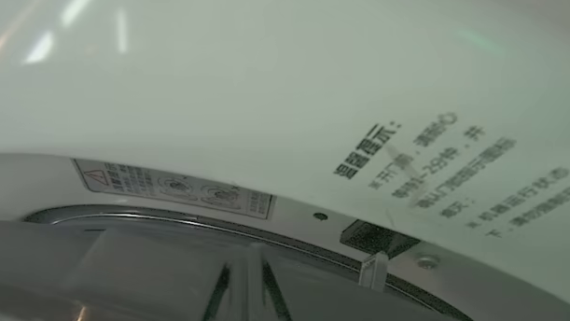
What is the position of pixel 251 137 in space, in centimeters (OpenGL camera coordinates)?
(-0.8, 0.5, -10.8)

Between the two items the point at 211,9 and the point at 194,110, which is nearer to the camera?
the point at 211,9

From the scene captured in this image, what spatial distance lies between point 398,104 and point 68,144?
0.313 ft

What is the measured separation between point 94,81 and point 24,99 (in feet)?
0.09

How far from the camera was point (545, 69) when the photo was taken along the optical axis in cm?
7.9

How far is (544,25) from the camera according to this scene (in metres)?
0.07

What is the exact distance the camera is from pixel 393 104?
0.300 ft

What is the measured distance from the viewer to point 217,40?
0.09 metres

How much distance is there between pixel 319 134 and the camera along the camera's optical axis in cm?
10.3

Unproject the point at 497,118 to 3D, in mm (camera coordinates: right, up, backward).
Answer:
(39, 8, -89)

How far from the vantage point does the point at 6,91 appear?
115 mm

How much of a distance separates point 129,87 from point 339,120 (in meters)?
0.05

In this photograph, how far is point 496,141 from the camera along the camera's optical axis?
9.4cm

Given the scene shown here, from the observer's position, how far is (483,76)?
82mm

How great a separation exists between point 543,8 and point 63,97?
0.10 m

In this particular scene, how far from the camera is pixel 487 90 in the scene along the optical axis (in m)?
0.09

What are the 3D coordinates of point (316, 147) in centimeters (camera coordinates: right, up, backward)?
(0.7, 0.3, -10.6)

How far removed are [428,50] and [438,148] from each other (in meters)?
0.03
